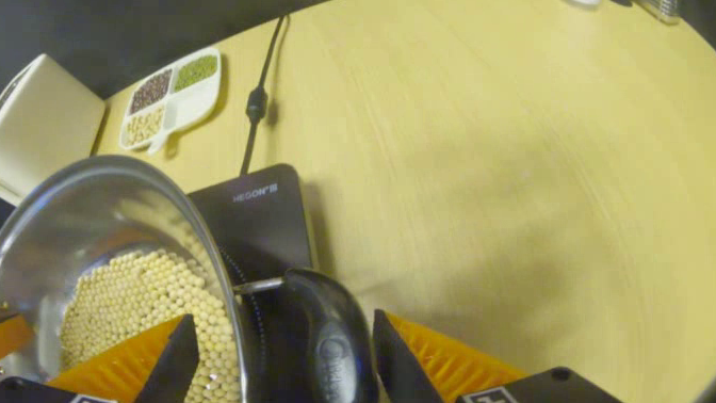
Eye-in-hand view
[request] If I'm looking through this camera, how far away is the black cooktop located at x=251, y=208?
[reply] Approx. 21.2 cm.
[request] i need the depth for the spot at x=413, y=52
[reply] Approx. 32.6 cm.
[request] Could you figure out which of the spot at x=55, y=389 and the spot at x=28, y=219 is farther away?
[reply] The spot at x=28, y=219.
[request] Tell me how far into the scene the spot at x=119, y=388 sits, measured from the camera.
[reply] Approx. 7.4 cm.
